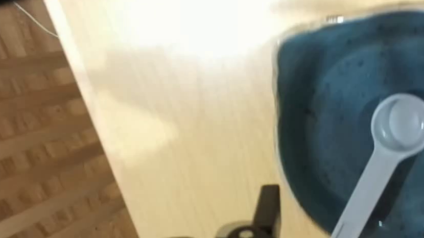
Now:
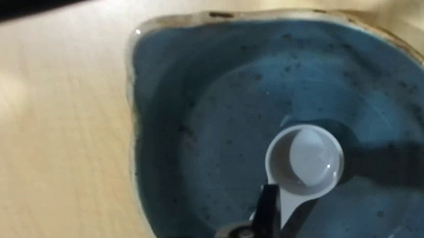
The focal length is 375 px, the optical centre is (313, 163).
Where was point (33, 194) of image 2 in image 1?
[204, 174]
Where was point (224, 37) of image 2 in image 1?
[335, 35]
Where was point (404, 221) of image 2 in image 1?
out of view
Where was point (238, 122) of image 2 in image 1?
[347, 101]
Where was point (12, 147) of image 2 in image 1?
[190, 141]
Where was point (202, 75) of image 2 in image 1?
[319, 68]
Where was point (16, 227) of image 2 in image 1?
[192, 200]
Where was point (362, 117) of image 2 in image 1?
out of view
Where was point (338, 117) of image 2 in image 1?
out of view
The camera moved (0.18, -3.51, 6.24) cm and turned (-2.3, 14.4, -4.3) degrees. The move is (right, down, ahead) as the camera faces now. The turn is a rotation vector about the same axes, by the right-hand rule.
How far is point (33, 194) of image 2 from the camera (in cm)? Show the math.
In image 1: (204, 174)
Lens distortion: small
Without the rotation = (204, 174) rotated by (2.3, -14.4, 4.3) degrees = (91, 146)
Shift in x = 91 - 33 = 58 px
Pixels from centre = 91 - 313 = -222 px
Depth = (focal length × move right - pixels from centre × move ahead) / shift = (375 × 0.18 - (-222) × 6.24) / 58 = (67.5 - (-1385.28)) / 58 = 1452.78 / 58 = 25.0 cm
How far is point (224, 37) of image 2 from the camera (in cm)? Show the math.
In image 1: (335, 35)
Lens distortion: small
Without the rotation = (335, 35) rotated by (2.3, -14.4, 4.3) degrees = (250, 14)
Shift in x = 250 - 224 = 26 px
Pixels from centre = 250 - 313 = -63 px
Depth = (focal length × move right - pixels from centre × move ahead) / shift = (375 × 0.18 - (-63) × 6.24) / 26 = (67.5 - (-393.12)) / 26 = 460.62 / 26 = 17.7 cm
